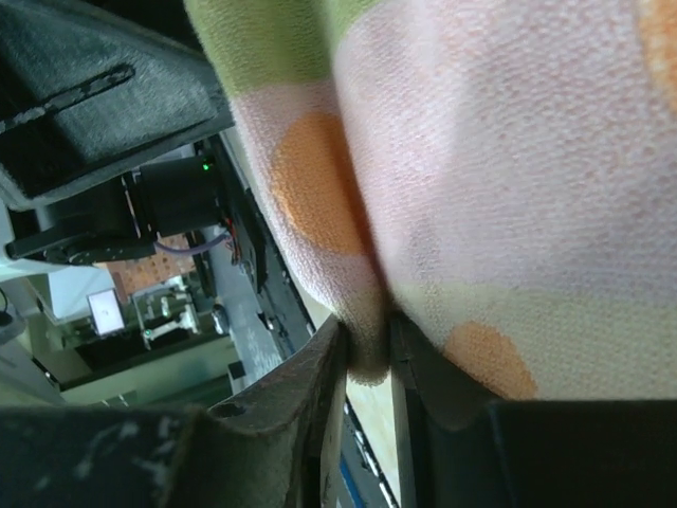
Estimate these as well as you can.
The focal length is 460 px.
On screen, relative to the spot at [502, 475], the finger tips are higher.
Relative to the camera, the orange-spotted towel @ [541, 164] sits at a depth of 7.1cm.
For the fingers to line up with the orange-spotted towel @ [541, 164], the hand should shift 2.8cm to the right.
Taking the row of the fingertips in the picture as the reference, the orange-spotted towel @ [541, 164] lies above it.
